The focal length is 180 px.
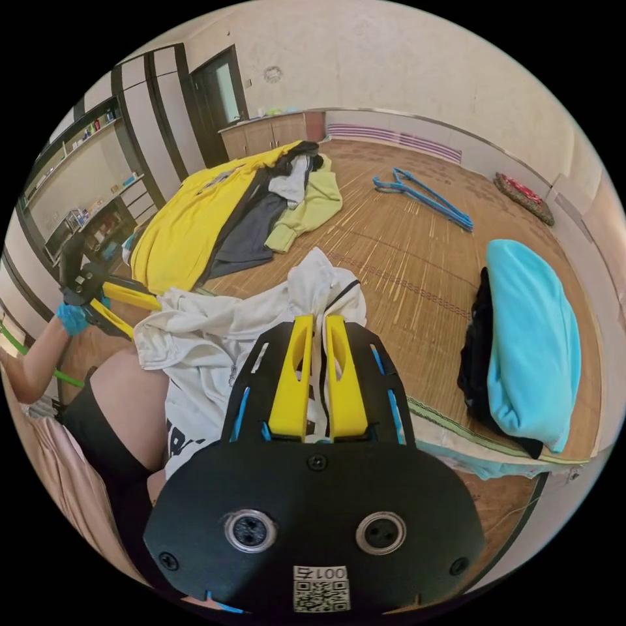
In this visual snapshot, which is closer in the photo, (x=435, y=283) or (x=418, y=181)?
(x=435, y=283)

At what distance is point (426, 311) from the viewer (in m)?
0.278

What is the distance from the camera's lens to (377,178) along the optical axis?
520mm

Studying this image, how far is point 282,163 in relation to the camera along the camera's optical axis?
1.425ft

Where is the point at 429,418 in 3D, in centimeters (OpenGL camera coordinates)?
(15.4, -13.5, -19.5)

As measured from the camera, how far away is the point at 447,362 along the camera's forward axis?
0.754 feet

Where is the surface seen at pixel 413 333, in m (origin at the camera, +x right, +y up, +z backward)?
(0.154, -0.024, -0.259)

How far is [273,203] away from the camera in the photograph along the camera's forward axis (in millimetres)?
450

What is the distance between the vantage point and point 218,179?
1.789 feet

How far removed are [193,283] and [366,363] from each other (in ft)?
1.255

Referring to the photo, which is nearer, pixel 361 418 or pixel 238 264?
pixel 361 418

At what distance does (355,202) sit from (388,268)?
0.293m

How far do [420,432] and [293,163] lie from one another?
0.739m

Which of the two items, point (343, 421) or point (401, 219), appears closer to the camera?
point (343, 421)

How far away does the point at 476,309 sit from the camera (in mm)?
250

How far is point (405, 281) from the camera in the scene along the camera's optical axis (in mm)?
312

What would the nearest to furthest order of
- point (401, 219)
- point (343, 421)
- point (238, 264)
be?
point (343, 421), point (238, 264), point (401, 219)

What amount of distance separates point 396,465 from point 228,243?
1.463 ft

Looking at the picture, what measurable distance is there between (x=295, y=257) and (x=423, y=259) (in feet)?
0.899

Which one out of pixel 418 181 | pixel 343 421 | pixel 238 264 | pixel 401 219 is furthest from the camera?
pixel 418 181

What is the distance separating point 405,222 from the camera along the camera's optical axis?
42.0 cm

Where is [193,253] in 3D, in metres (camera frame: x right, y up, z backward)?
(-0.278, 0.148, -0.354)

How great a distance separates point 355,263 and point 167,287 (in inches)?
16.07
